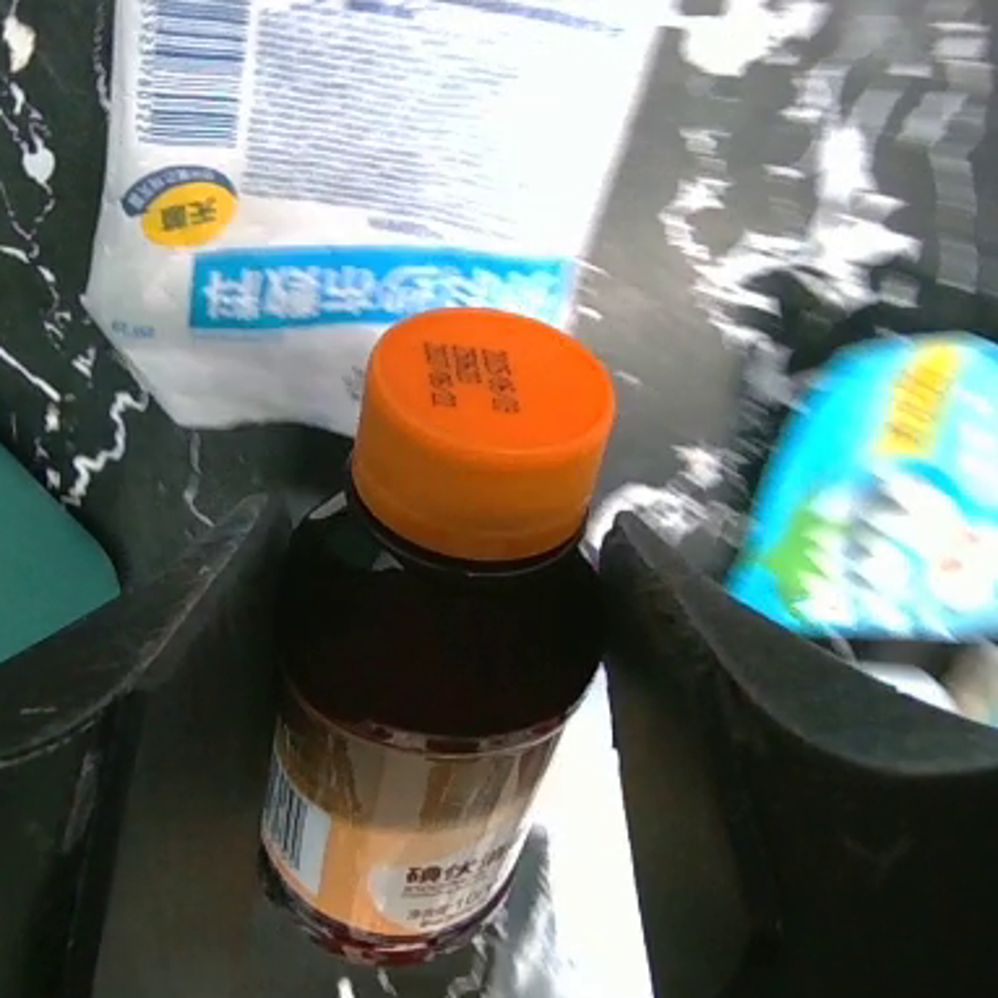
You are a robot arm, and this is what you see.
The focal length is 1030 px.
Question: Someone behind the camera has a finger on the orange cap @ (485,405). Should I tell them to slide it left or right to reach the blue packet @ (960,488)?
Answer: right

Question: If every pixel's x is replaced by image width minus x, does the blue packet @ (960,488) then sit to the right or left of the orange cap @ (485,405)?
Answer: left

